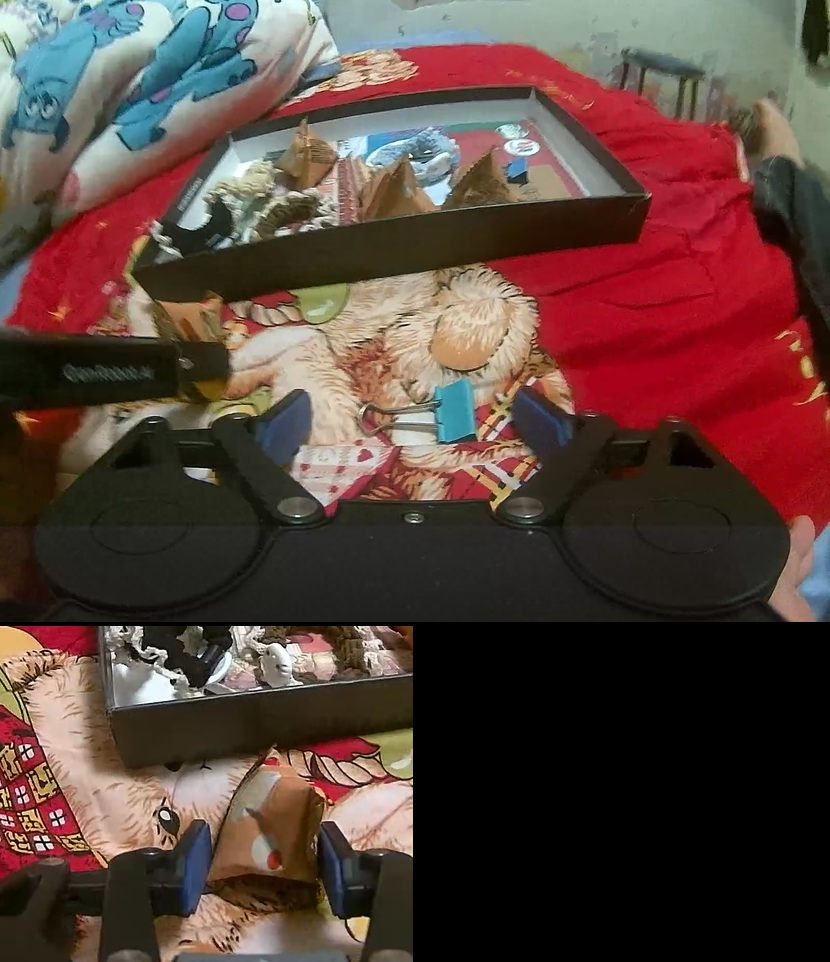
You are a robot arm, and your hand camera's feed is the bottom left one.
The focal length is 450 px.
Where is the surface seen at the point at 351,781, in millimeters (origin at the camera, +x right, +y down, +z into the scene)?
(63, -4, 190)

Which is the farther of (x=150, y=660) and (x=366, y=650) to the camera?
(x=366, y=650)

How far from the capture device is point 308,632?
227 millimetres

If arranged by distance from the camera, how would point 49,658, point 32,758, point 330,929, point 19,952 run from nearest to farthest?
point 19,952
point 330,929
point 32,758
point 49,658

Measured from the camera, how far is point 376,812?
0.602 feet

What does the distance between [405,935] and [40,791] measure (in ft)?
0.510

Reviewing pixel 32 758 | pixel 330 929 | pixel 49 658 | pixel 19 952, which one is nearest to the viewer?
pixel 19 952

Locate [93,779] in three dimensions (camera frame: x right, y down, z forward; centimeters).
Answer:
(-4.7, -0.5, 18.3)

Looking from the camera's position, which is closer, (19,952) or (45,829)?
(19,952)

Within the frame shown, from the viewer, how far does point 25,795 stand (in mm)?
183

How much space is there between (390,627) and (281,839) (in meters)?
0.154

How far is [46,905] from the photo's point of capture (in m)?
0.083

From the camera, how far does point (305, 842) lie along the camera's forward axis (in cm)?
14.2

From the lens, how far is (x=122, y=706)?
0.514 ft

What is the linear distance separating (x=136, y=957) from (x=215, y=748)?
125 millimetres

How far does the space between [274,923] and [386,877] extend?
0.074m

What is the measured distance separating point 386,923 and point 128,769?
136 millimetres

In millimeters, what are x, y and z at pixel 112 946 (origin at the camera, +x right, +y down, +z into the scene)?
(-16, 26, 72)

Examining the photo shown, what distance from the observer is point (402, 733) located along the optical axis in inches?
7.76

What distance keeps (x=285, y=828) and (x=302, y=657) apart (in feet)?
0.369

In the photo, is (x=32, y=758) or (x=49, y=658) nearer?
(x=32, y=758)

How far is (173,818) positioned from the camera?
183mm

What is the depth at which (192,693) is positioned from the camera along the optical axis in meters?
0.179
